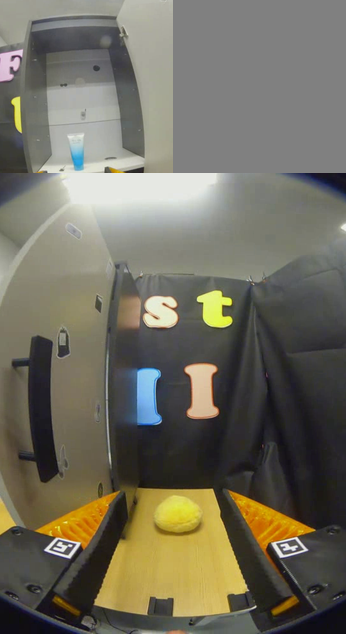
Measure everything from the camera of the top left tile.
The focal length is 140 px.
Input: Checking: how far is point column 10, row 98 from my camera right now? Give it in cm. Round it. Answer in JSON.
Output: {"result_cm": 91}
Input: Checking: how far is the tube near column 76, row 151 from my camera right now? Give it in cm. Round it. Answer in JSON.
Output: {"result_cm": 38}
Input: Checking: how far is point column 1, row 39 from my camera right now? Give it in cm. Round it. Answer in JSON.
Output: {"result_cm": 226}
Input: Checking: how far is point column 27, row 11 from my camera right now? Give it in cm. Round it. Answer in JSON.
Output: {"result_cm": 182}
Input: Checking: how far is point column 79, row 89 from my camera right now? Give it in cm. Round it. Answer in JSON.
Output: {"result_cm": 73}
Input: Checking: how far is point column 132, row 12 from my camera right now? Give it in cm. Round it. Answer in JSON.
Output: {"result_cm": 39}
